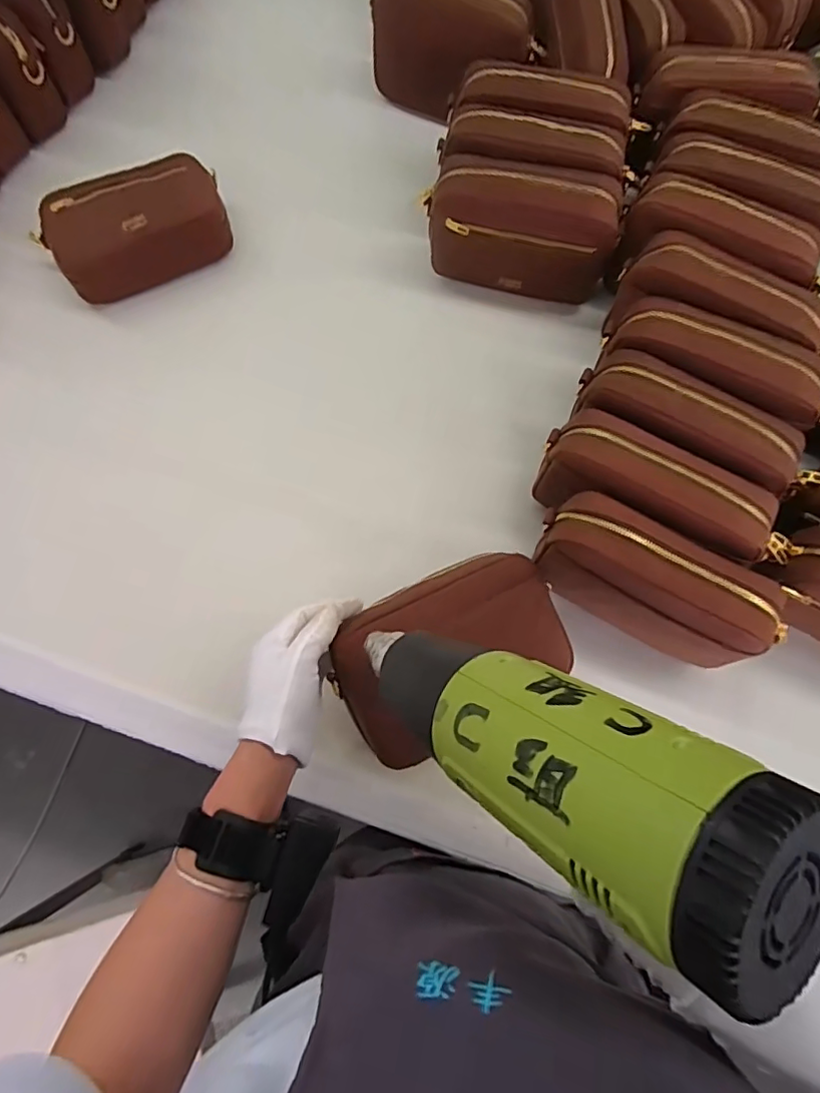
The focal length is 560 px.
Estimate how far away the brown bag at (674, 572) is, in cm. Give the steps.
Opposite edges: (547, 522), (780, 641)
Real size ~ 22.0 cm
Size in pixels = sqrt((780 - 547)**2 + (641 - 522)**2) = 262 px
Depth = focal length * real size / size in pixels = 560 * 22.0 / 262 = 47.0 cm
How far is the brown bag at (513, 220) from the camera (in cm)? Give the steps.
Opposite edges: (427, 215), (617, 243)
Real size ~ 20.6 cm
Size in pixels = sqrt((617 - 427)**2 + (243 - 215)**2) = 192 px
Depth = focal length * real size / size in pixels = 560 * 20.6 / 192 = 60.1 cm
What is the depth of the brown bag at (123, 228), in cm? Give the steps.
Opposite edges: (41, 244), (217, 185)
Real size ~ 21.6 cm
Size in pixels = sqrt((217 - 41)**2 + (244 - 185)**2) = 186 px
Depth = focal length * real size / size in pixels = 560 * 21.6 / 186 = 65.0 cm
